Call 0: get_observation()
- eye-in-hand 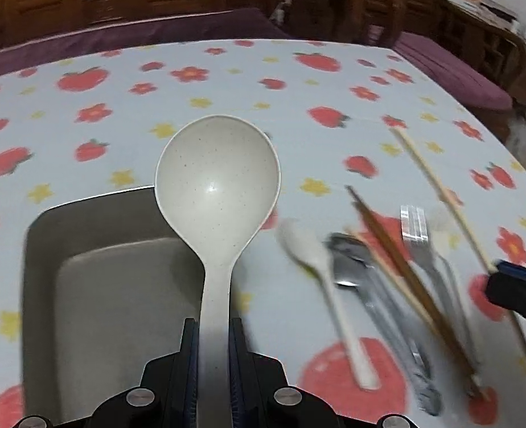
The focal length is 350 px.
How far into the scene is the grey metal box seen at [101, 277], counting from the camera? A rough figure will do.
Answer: 0.23 m
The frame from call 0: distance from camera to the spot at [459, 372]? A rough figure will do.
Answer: 0.22 m
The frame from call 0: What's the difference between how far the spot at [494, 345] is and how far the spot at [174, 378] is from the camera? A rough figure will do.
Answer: 0.15 m
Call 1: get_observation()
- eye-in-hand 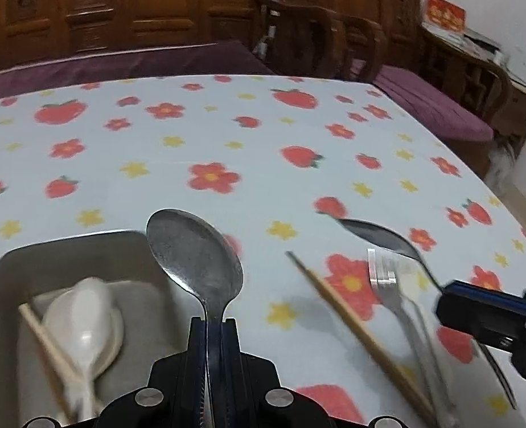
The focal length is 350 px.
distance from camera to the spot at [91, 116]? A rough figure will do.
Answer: 0.44 m
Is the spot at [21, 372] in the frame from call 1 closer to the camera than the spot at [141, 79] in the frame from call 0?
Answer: Yep
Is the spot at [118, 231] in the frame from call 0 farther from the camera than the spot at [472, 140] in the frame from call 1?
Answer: Nope
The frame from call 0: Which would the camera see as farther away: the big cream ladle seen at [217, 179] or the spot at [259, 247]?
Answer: The spot at [259, 247]
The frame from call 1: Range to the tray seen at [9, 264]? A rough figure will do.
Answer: 0.19 m
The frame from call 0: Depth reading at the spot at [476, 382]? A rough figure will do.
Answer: 0.22 m
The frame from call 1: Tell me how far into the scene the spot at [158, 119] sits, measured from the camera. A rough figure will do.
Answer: 0.46 m
